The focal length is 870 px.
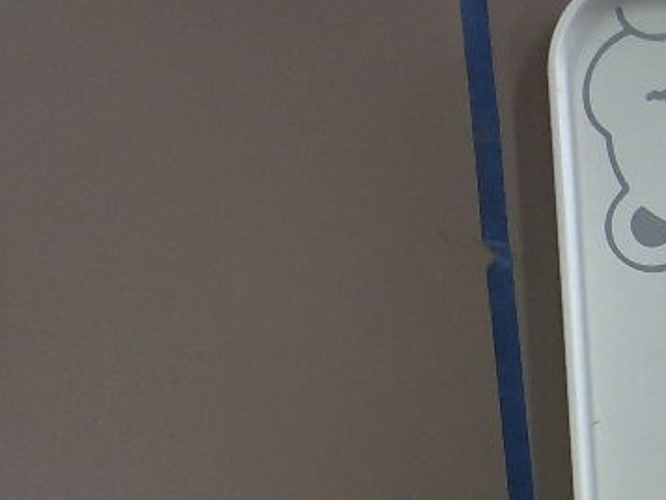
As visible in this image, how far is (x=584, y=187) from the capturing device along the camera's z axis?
1.091ft

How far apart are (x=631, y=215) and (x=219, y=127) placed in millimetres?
161

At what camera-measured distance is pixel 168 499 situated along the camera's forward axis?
13.33 inches

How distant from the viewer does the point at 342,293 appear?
1.106 feet

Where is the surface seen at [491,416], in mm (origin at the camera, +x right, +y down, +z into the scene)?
(62, 65, 335)

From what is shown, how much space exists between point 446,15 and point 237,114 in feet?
0.287

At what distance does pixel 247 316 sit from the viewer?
0.338 m

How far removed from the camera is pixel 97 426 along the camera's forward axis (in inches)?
13.38

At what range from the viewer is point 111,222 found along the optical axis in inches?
13.39

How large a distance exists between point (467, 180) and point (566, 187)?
0.037 metres

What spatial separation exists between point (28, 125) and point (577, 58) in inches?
8.29

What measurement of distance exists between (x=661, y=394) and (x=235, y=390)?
0.540 feet

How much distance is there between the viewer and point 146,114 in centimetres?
34.0

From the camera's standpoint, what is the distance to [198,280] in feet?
1.112

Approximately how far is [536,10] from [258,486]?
0.212m

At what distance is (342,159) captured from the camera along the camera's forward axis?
33.7 centimetres

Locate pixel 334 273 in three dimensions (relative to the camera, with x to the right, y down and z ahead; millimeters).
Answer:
(1, 9, 337)

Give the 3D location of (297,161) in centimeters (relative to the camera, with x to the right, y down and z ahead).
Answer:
(-1.4, -3.4, 33.8)
